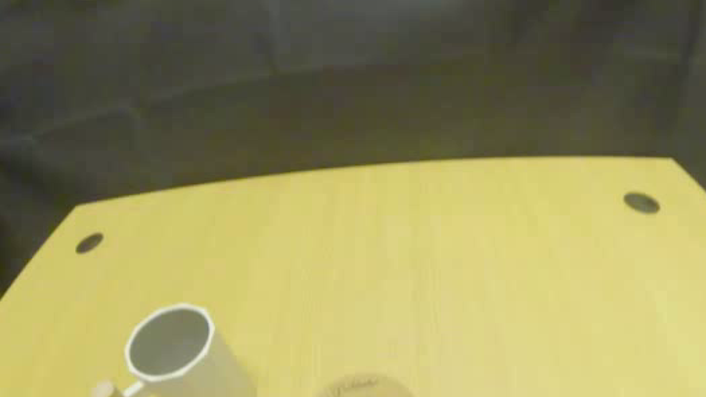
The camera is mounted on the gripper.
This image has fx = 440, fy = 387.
- Out of point [584, 203] and point [145, 105], which is closer in? Reply in plain English.
- The closer one is point [584, 203].
- Is point [541, 320] out past 30 cm from the camera?
- yes
- depth from camera for point [503, 299]
[centimetres] Reply in plain English.
- About 40.4 cm.
